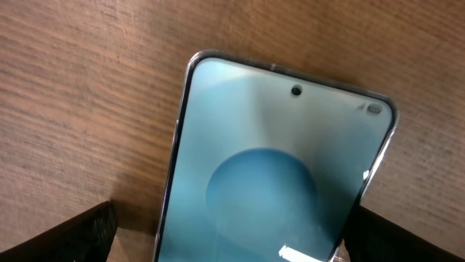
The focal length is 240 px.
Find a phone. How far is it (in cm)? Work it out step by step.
Location: (283, 134)
Edge pixels: (172, 153), (364, 191)
Size in the image = sqrt((364 - 172)^2 + (191 - 153)^2) = 196 px
True size: about 7.1 cm
Depth = focal length * true size / size in the image = 240 * 7.1 / 196 = 8.7 cm
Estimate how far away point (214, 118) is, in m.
0.080
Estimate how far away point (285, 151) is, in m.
0.081
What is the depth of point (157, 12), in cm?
7.6
